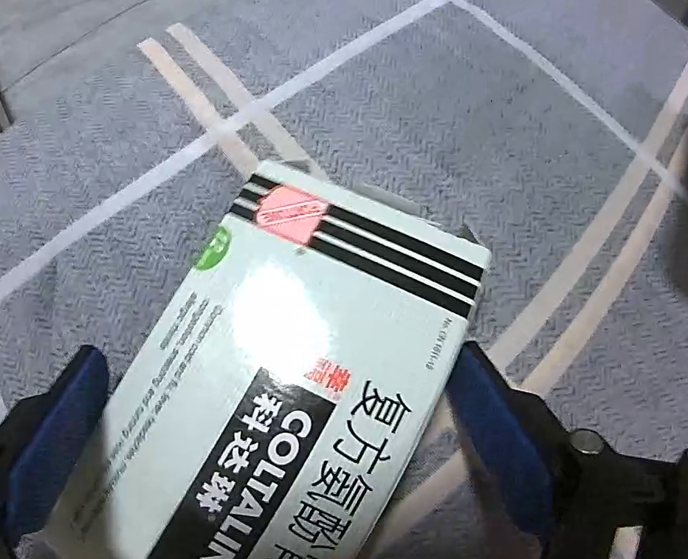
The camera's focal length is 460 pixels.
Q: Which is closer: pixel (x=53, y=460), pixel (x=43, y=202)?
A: Between pixel (x=53, y=460) and pixel (x=43, y=202), the one more in the foreground is pixel (x=53, y=460).
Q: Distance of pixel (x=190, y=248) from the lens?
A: Pixel (x=190, y=248) appears at a camera distance of 135 millimeters.
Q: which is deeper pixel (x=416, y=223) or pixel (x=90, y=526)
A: When pixel (x=416, y=223) and pixel (x=90, y=526) are compared by camera distance, the farther is pixel (x=416, y=223).
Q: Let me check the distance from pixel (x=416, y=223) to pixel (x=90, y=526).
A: Taking depth into account, pixel (x=416, y=223) and pixel (x=90, y=526) are 116 millimeters apart.
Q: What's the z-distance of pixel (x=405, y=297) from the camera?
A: The range from the camera to pixel (x=405, y=297) is 113 millimeters.
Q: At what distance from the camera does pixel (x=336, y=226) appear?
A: The camera depth at pixel (x=336, y=226) is 120 millimeters.
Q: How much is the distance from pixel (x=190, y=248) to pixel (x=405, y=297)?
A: From pixel (x=190, y=248) to pixel (x=405, y=297) it is 68 millimeters.
